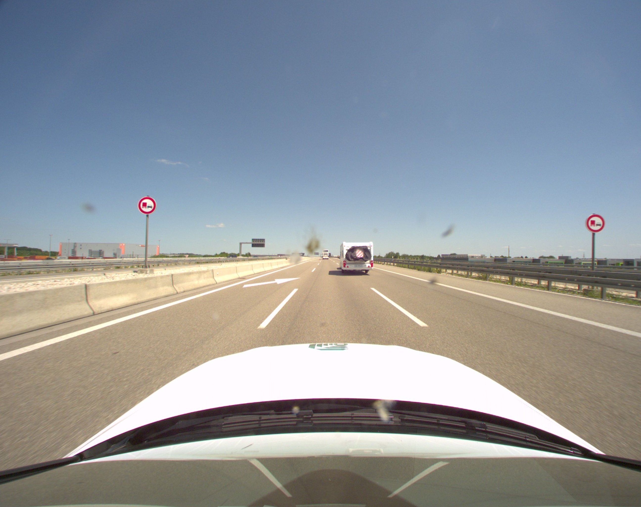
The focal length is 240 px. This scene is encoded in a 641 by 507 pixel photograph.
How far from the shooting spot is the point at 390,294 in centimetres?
906

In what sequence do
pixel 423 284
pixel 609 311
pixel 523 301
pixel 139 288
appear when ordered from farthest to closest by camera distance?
pixel 423 284 → pixel 139 288 → pixel 523 301 → pixel 609 311

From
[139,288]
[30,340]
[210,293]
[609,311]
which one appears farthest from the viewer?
[210,293]

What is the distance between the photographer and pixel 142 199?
10.1 m

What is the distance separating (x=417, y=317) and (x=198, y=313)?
5.66 m

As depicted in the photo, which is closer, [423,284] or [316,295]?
[316,295]

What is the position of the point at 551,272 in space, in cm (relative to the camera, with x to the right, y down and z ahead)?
(984, 89, 1043)

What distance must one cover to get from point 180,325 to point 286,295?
421 centimetres

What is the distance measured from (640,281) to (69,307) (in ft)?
51.8

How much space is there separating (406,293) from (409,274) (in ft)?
33.4

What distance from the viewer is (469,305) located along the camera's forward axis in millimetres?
7092

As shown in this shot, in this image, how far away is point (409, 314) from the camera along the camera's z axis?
6.01 m

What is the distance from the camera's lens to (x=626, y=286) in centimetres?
753

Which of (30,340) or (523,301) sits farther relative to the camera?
(523,301)

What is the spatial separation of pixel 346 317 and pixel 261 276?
534 inches

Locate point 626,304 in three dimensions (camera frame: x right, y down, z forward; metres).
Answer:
(9.01, 1.53, 7.16)

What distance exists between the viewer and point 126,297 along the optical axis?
7.51m

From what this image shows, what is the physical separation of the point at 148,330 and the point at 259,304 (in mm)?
3101

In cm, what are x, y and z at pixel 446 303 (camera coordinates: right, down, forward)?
(374, 156, 741)

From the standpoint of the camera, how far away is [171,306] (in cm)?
734

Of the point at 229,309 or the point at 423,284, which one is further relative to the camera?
the point at 423,284

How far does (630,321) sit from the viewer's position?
524 centimetres

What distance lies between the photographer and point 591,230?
385 inches
